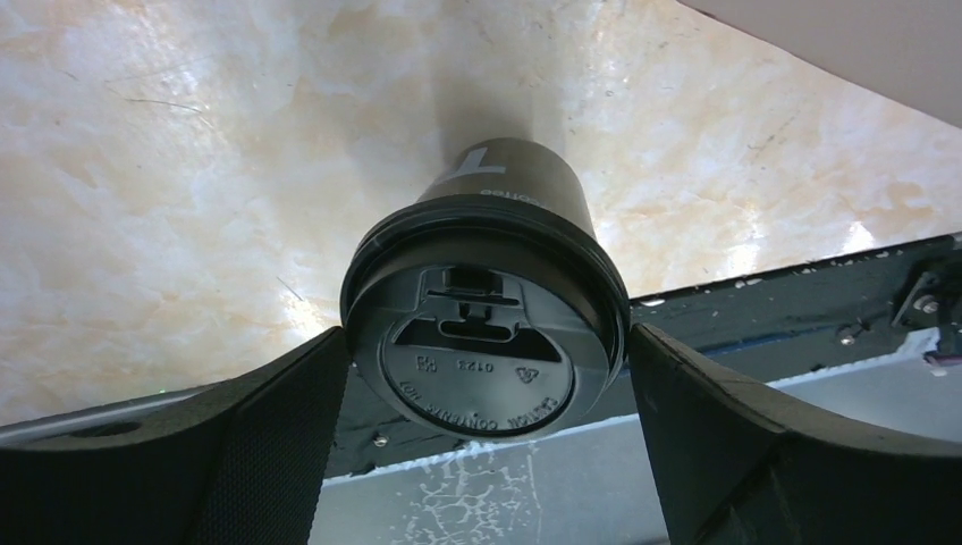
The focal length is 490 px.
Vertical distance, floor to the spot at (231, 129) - 0 mm
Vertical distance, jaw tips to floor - 105 mm
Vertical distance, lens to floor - 208 mm
